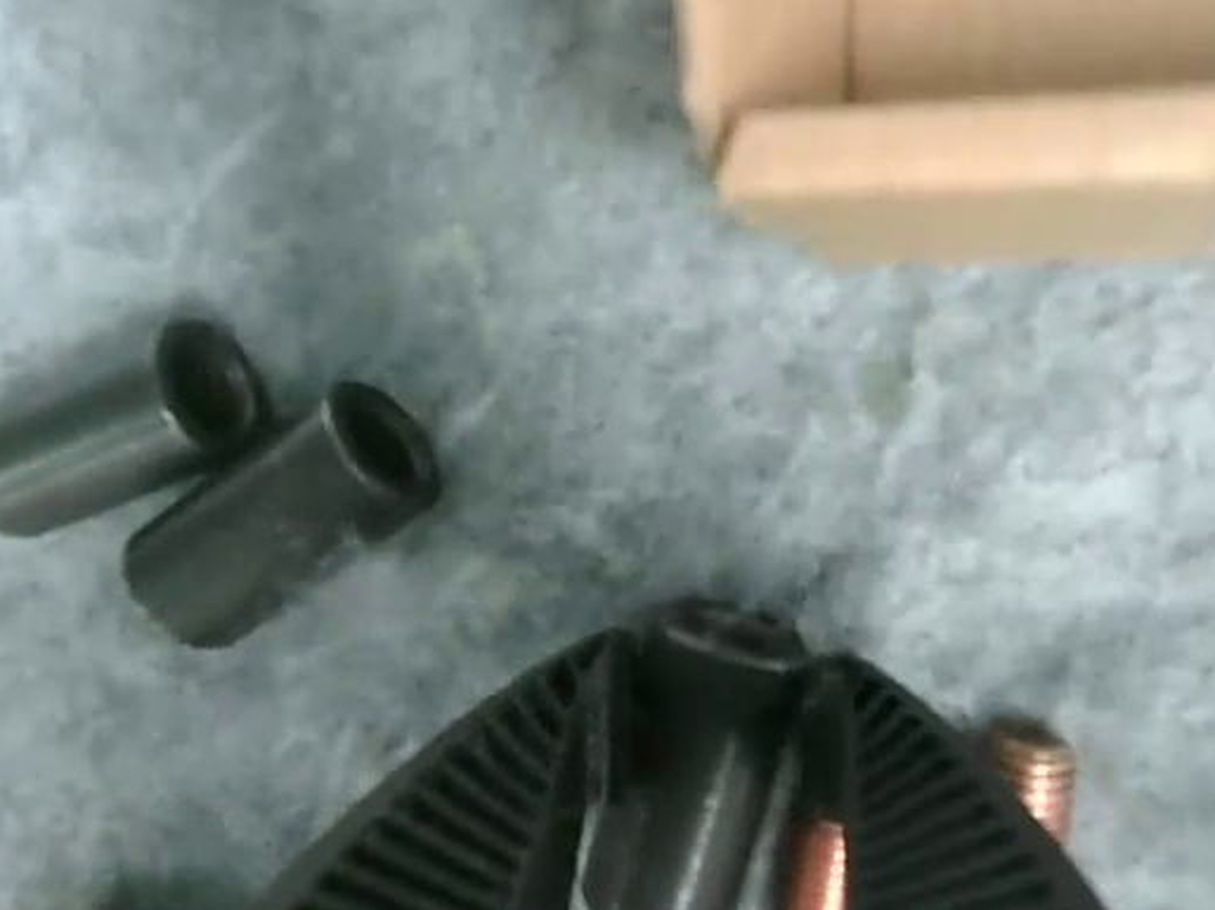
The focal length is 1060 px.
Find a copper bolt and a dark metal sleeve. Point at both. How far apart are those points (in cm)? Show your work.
Copper bolt: at (1031, 752), depth ≈ 10.1 cm
Dark metal sleeve: at (69, 445), depth ≈ 10.8 cm
Offset in the image plane ≈ 9.9 cm
Depth offset = 10.8 − 10.1 = 0.7 cm
Total distance = √(offset in the image plane² + depth offset²) = √(9.9² + 0.7²) = 9.9 cm
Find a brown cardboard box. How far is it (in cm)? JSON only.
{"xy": [925, 79], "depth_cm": 9.5}
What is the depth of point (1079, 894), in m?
0.083
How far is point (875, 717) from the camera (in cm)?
10.3
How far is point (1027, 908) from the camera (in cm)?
8.4
